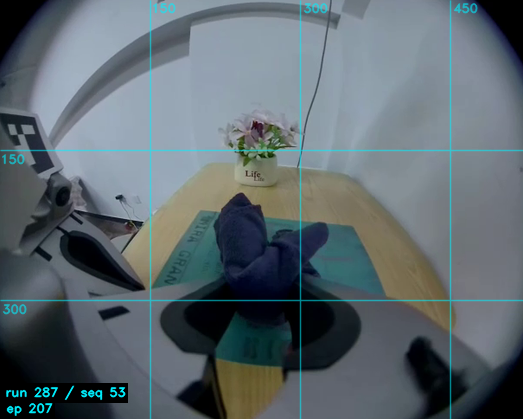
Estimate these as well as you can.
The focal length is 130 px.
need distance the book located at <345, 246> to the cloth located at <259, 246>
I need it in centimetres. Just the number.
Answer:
13.4
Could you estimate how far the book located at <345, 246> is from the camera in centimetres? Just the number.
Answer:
15.9
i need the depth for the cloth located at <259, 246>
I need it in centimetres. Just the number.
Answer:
10.0
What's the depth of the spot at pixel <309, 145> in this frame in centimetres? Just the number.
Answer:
55.7
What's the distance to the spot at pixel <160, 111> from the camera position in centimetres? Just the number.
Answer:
51.4
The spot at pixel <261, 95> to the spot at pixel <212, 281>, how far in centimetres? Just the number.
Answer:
65.8
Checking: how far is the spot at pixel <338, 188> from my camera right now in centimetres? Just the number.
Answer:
38.6
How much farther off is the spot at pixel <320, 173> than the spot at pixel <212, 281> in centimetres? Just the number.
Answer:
40.2
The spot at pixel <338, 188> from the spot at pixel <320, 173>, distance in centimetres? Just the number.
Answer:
12.7
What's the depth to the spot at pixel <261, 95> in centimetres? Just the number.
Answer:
45.6
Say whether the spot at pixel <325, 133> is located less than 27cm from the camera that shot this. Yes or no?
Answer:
no
